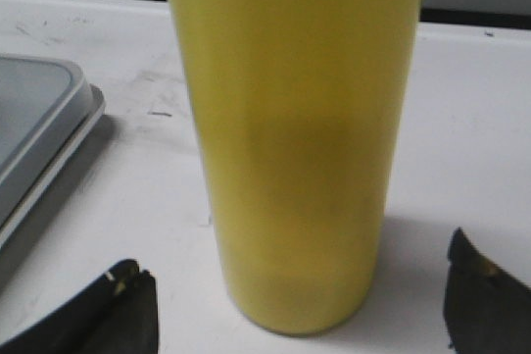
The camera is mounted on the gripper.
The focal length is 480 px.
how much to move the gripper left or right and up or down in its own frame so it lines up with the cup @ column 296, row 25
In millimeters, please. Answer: Move 1 millimeter to the left and 61 millimeters up.
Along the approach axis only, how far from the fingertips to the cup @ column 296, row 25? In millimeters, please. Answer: It's 5 millimeters.
